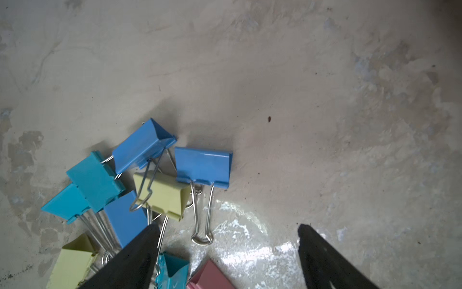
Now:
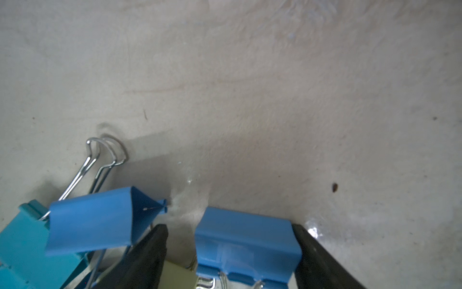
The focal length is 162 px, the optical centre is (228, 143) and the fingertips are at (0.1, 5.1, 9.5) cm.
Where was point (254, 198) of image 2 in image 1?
[224, 131]
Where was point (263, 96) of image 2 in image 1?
[225, 70]
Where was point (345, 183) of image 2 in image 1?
[275, 115]
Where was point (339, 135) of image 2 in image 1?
[268, 88]
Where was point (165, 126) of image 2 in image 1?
[171, 93]
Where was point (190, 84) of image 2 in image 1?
[185, 68]
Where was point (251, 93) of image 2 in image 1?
[218, 70]
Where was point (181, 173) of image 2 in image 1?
[181, 121]
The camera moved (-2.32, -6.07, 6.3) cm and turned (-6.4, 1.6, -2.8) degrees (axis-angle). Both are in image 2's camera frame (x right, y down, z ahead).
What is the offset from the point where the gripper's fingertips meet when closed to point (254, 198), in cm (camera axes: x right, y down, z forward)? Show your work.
Same point in image 1: (224, 131)
Lens distortion: small
Corrected for the turn = (224, 131) rotated by (6.4, -1.6, 2.8) degrees = (220, 112)
Parallax in y = 112 - 198 = -86 px
Pixels from centre = 112 - 143 = -31 px
Depth = (focal length * move down - pixels from centre * move ahead) / parallax = (162 * (-6.07) - (-31) * 6.3) / (-86) = (-983.34 - (-195.3)) / (-86) = -788.04 / (-86) = 9.2 cm
Right of the camera ~ 1.5 cm
Down from the camera ~ 2.9 cm
From the fingertips = (right, down, depth) - fingertips = (1.5, 2.9, 9.2) - (0.1, 5.1, 9.5) = (1.4, -2.2, -0.3) cm
Between the fingers? no
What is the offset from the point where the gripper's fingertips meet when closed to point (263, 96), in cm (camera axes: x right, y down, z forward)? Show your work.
Same point in image 1: (225, 70)
Lens distortion: small, but non-square pixels can throw off triangulation
Estimated depth ~ 9.0 cm
Right of the camera ~ 1.9 cm
Down from the camera ~ -2.4 cm
From the fingertips = (right, down, depth) - fingertips = (1.9, -2.4, 9.0) - (0.1, 5.1, 9.5) = (1.8, -7.5, -0.5) cm
Between the fingers? no
